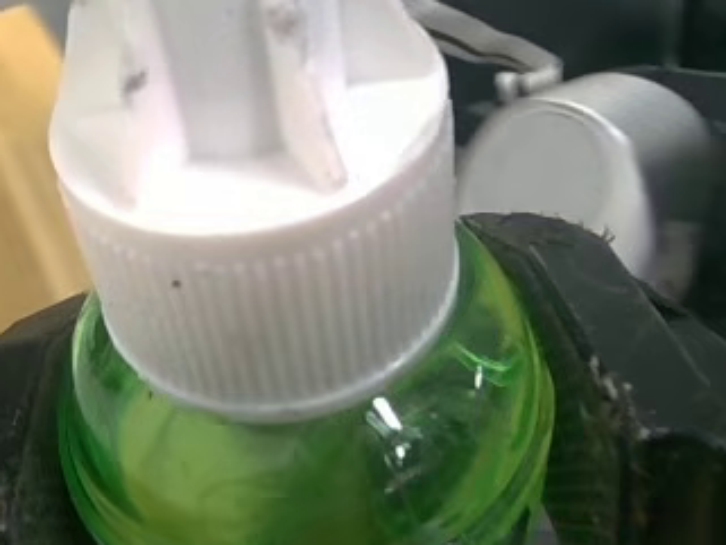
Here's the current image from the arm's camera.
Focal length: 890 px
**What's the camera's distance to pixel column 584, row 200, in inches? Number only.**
12.5

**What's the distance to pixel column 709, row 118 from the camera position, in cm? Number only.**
31.5

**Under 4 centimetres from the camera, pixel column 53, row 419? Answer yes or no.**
no

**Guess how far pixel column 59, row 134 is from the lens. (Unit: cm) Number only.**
6.1

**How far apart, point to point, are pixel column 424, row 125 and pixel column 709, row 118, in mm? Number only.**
280

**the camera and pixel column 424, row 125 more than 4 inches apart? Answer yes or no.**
no

